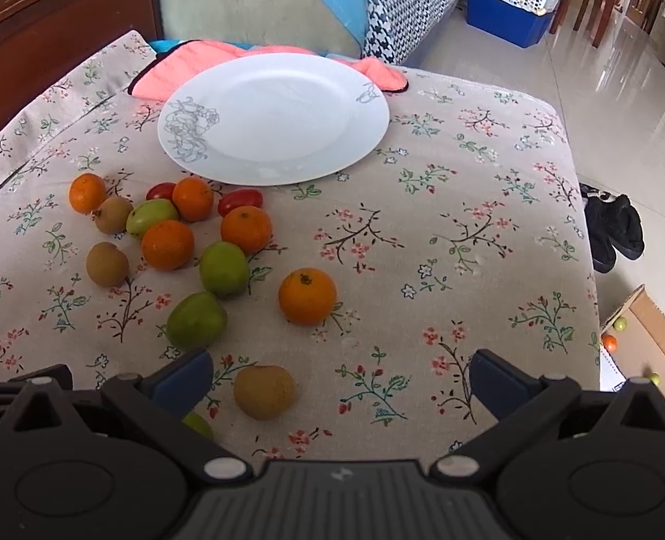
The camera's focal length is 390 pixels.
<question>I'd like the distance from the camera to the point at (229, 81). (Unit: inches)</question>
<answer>13.9</answer>
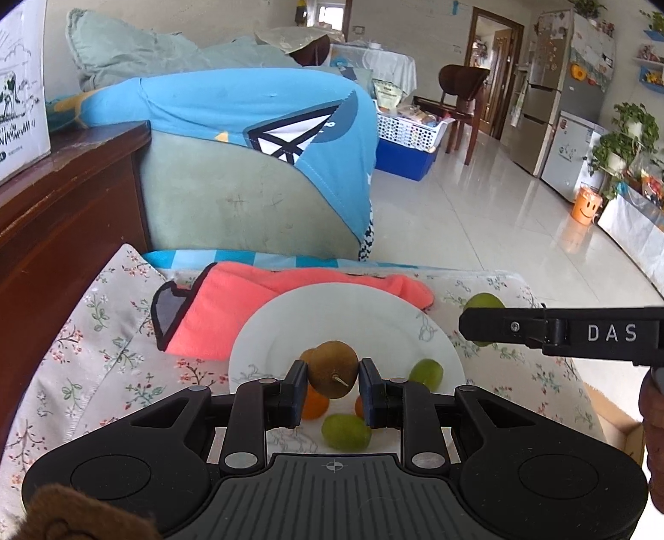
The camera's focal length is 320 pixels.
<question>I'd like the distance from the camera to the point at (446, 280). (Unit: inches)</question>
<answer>16.3</answer>
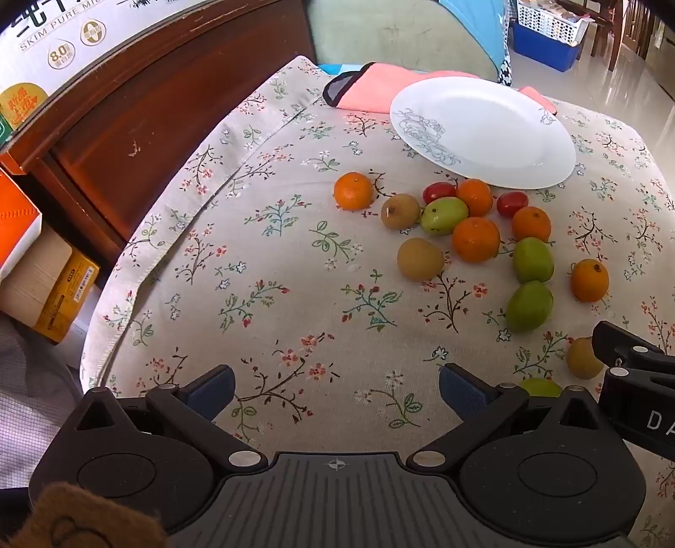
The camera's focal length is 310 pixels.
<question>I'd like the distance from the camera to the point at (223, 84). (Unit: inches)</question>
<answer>11.7</answer>
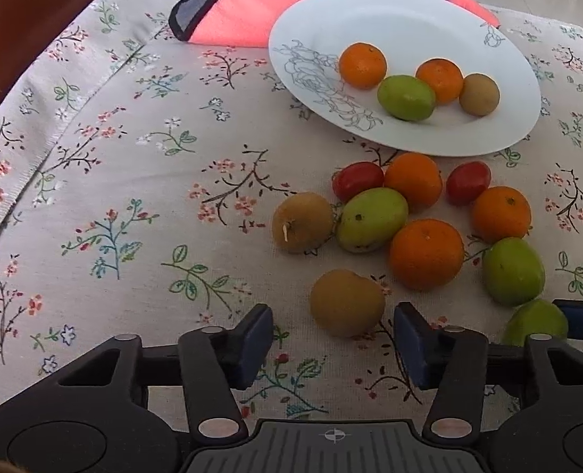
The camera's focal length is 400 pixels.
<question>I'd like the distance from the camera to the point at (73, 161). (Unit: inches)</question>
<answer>8.9</answer>
